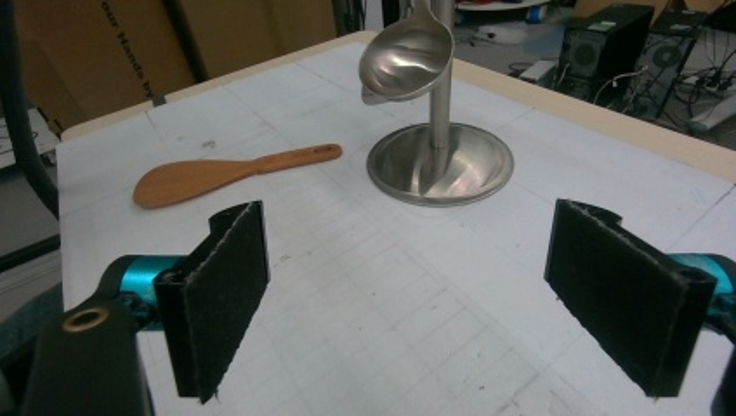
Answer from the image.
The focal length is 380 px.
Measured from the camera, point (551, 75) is 1.58 m away.
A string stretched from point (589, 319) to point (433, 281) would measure 0.20 m.
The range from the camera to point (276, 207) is 0.36 m.
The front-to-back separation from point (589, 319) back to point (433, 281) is 0.19 m.
